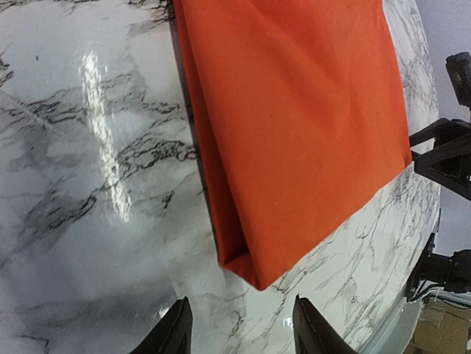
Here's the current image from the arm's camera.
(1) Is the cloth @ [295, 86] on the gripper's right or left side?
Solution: right
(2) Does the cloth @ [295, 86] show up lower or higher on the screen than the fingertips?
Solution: higher
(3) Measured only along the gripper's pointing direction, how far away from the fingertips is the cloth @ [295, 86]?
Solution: 6.3cm
